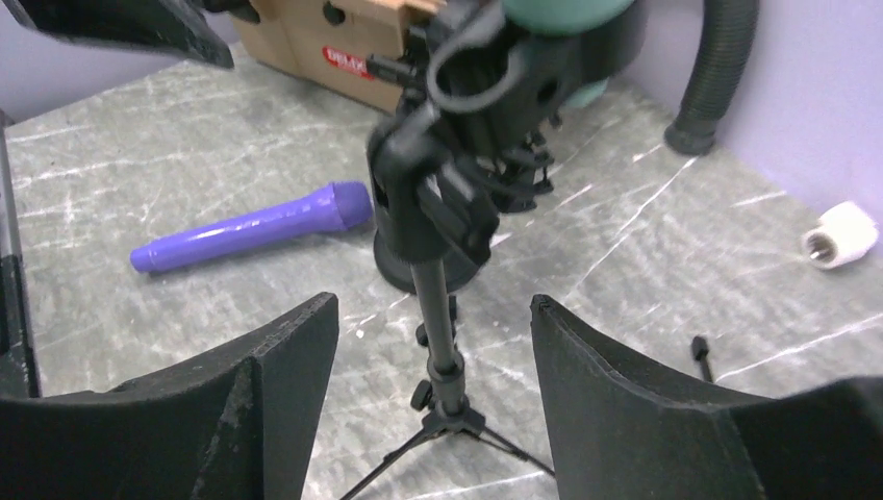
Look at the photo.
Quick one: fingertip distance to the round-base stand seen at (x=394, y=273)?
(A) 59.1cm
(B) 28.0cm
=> B
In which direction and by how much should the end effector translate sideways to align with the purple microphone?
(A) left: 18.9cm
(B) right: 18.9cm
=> A
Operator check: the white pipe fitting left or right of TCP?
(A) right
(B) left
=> A
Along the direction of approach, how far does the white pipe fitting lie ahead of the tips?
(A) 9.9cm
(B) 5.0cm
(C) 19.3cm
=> C
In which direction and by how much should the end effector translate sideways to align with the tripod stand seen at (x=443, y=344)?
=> right: 0.3cm
